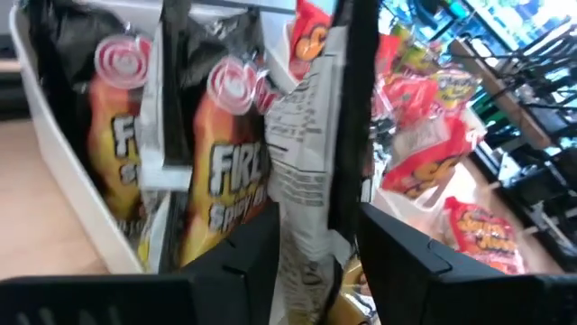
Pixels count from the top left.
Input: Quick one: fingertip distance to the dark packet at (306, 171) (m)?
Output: around 0.023 metres
